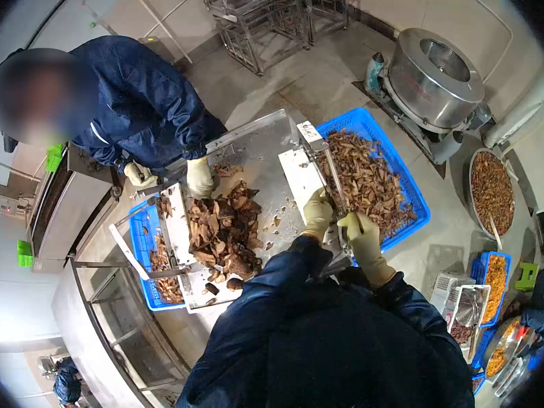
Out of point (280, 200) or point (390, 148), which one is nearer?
point (280, 200)

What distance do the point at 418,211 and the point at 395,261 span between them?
2.481 ft

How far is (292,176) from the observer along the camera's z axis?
67.2 cm

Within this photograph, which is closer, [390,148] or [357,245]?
[357,245]

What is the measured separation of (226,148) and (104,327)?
3210 millimetres

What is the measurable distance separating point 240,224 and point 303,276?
1.031 feet

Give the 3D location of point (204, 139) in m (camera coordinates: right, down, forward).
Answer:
(-0.214, -0.204, 0.616)

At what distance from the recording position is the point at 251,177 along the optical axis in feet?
2.395

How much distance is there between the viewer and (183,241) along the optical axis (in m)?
0.730

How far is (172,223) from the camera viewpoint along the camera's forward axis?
75.7cm

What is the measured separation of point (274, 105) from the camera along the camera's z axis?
1.747 meters

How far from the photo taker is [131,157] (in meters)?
0.685

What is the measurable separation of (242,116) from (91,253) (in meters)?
2.618

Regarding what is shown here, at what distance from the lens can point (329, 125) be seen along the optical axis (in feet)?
3.078

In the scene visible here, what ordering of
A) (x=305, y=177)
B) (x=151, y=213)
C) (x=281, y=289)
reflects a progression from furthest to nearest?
(x=151, y=213), (x=305, y=177), (x=281, y=289)

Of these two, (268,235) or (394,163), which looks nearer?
(268,235)

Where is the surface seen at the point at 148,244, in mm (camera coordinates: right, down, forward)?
(-740, 246, 1084)

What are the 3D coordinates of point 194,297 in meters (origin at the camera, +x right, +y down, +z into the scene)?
(-0.287, 0.354, 0.685)

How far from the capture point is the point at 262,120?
756 mm

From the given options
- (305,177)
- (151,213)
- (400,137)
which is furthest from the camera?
(400,137)

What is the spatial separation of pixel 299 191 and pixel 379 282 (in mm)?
380

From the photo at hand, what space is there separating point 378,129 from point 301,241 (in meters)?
0.707

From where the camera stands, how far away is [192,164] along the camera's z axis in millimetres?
628
